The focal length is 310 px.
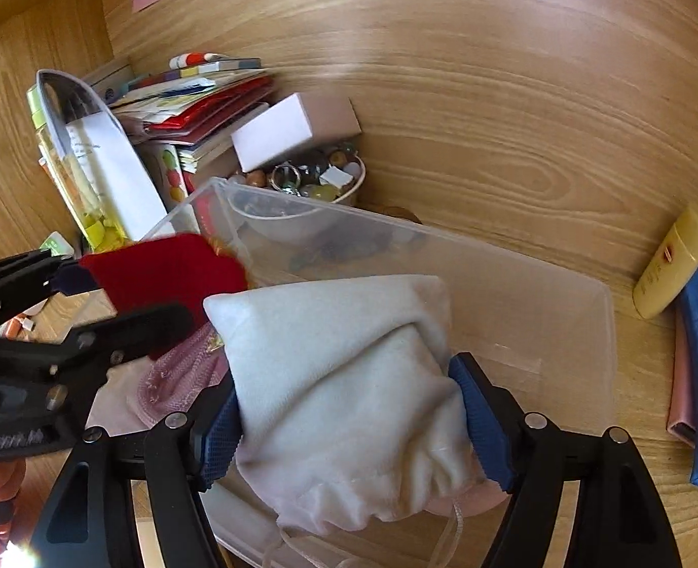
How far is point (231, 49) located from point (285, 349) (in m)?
0.28

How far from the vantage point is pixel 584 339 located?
123mm

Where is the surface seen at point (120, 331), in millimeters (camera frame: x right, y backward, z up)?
(-83, -90, -18)

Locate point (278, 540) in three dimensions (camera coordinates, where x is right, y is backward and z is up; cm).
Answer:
(-3.6, -11.4, -12.9)

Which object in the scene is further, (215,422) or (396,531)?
(396,531)

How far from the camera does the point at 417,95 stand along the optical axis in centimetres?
19.7

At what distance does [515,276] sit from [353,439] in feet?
0.37

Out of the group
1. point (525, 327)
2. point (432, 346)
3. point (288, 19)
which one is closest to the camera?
point (432, 346)

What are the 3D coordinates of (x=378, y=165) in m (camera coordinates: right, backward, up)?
(0.026, -0.256, 0.102)

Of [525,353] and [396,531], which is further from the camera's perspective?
[525,353]

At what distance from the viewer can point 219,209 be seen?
0.21 m

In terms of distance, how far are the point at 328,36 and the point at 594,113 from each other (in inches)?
8.07

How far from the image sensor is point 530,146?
0.19m

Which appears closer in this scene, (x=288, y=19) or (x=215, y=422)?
(x=215, y=422)

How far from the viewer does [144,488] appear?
0.13 m

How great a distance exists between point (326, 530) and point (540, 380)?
155 mm

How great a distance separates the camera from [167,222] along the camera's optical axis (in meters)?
0.17

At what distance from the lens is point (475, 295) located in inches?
6.43

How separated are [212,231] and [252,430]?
0.555 ft

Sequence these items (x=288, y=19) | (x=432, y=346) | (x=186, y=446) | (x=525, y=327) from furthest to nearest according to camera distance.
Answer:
(x=288, y=19) → (x=525, y=327) → (x=432, y=346) → (x=186, y=446)

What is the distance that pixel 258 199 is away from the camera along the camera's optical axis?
19.1 centimetres

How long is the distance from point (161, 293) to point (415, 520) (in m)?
0.17

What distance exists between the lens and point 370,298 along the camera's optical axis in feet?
0.34
